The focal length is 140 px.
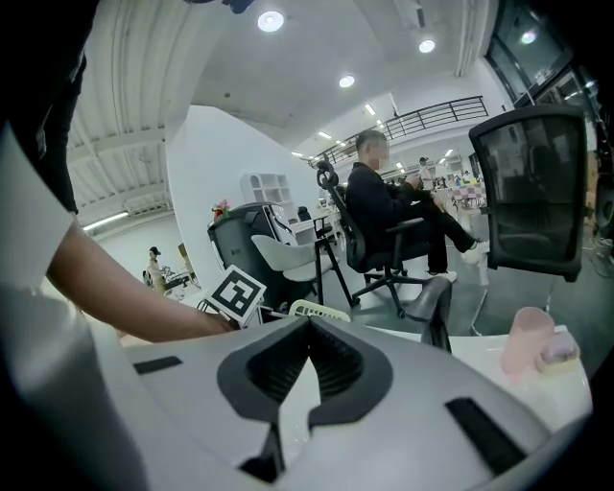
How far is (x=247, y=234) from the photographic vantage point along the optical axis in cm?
112.5

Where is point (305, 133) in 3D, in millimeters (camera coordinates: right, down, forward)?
(-198, -4909, 5421)

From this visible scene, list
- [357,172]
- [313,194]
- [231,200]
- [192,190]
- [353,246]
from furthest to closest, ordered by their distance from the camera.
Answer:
1. [313,194]
2. [231,200]
3. [192,190]
4. [353,246]
5. [357,172]

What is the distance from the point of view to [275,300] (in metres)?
1.236

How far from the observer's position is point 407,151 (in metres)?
3.925

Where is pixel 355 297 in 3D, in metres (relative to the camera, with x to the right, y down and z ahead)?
(0.375, 0.431, 1.129)

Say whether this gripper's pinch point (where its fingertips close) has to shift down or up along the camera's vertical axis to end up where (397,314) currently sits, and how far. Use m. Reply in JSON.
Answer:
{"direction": "down", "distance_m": 0.410}

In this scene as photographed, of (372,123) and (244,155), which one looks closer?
(244,155)

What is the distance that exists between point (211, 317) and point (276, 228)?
3.980ft

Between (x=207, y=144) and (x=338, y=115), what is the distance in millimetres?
5287

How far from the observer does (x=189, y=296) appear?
1094 mm

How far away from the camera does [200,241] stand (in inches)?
47.51

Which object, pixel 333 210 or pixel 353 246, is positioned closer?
pixel 353 246

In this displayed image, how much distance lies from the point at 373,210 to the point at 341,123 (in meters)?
6.495

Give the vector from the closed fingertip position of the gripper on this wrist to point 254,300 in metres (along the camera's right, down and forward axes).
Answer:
(-0.072, 0.026, 0.086)

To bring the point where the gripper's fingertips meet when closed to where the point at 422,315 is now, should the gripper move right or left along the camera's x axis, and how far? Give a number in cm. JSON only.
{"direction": "right", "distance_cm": 12.4}

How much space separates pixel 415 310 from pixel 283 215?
1457 millimetres

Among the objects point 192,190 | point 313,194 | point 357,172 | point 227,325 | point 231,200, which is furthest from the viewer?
point 313,194

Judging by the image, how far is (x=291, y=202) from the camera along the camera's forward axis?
308.3 centimetres

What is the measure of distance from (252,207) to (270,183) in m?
1.788

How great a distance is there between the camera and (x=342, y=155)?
550.4cm

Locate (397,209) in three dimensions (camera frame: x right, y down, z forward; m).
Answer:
(0.469, -0.194, 0.696)

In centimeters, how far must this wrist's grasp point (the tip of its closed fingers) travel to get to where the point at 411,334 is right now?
32.4

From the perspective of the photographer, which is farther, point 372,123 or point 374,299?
point 372,123

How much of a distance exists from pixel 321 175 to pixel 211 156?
228.9 cm

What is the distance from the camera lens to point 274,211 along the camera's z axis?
4.510 feet

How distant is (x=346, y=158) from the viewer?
17.726ft
